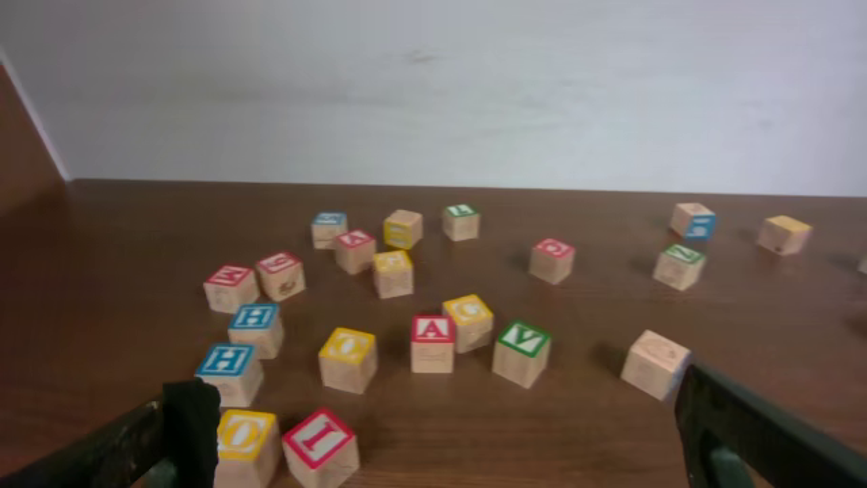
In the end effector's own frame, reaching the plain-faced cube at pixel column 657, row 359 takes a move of 154 millimeters to the right, 131 millimeters down and 164 millimeters forward.
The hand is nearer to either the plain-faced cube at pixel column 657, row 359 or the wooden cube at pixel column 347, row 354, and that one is the wooden cube.
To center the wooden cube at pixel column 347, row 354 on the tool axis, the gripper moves 59 millimeters to the left and 127 millimeters down.
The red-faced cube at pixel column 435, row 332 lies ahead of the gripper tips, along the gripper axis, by 189 millimeters.
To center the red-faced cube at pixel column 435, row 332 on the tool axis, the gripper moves 1 millimeter to the right and 126 millimeters down.
